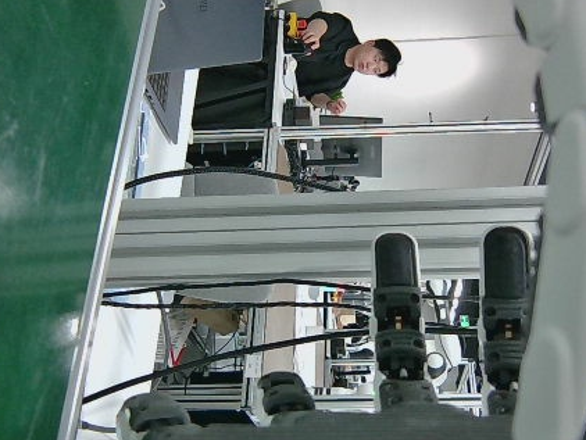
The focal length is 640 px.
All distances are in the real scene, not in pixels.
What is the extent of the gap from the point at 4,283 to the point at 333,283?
26.2 centimetres

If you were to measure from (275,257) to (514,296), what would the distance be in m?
0.256

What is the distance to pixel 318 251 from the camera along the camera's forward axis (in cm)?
44.4

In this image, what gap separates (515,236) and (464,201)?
0.214 metres

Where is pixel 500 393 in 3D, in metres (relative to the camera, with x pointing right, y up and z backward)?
(0.064, -0.053, -0.193)

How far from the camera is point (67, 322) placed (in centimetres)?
26.7

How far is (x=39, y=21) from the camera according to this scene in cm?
25.1

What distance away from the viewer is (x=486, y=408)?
0.196 meters

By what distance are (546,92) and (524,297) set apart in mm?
140

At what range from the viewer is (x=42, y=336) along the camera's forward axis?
247 mm

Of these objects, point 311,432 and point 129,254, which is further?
point 129,254

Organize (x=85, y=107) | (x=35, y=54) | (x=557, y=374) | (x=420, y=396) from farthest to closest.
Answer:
(x=85, y=107)
(x=35, y=54)
(x=420, y=396)
(x=557, y=374)

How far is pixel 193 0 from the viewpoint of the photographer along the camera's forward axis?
1.190m

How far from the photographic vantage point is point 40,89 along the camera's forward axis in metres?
0.251

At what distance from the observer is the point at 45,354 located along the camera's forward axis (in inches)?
9.75

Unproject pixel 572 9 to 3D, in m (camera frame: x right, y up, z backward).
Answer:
(0.037, 0.028, -0.084)

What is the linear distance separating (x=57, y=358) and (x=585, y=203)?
232 mm

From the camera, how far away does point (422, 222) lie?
1.411 feet

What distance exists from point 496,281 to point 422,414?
120 mm

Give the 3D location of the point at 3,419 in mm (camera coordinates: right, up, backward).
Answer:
(-96, -66, -219)

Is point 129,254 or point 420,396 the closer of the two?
point 420,396

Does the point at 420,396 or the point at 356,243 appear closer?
the point at 420,396

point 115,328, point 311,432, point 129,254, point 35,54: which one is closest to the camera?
point 311,432
